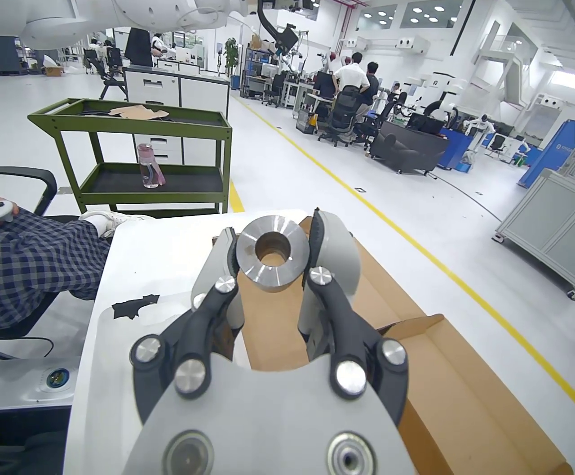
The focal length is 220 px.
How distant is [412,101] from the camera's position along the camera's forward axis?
3.57 metres

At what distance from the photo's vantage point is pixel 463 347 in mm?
421

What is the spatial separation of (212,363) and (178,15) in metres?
0.57

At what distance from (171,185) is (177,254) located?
2.371 feet

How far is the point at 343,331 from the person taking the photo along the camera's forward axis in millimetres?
70

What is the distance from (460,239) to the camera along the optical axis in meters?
1.98

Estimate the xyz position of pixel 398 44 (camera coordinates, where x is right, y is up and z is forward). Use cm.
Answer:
(272.5, 424.3, 470.7)

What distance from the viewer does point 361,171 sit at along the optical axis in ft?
9.69

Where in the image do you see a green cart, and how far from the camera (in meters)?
(130,120), 0.765 meters

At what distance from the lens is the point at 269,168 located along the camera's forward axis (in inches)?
98.73

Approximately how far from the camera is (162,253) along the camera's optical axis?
0.53 metres

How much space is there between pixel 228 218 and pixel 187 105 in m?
1.43

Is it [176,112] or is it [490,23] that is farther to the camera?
[490,23]

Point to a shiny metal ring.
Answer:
[272, 262]

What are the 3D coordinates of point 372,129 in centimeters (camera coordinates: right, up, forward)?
(167.5, 181.5, 393.6)

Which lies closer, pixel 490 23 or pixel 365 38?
pixel 490 23

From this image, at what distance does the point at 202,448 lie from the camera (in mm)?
43

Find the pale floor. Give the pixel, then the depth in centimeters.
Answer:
(287, 170), 255.3 centimeters

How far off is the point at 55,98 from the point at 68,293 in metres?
3.82

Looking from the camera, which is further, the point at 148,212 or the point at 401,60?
the point at 401,60
